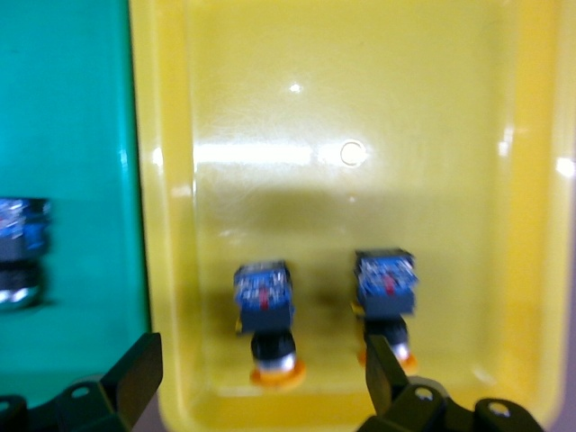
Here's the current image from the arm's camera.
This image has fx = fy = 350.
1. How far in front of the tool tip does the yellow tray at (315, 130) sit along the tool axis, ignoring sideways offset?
Something like 8.2 cm.
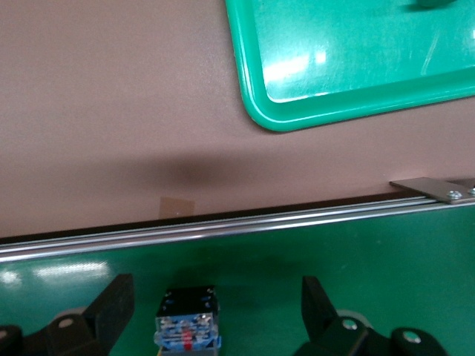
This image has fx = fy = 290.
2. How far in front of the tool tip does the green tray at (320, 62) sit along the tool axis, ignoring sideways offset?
Something like 8.0 cm.
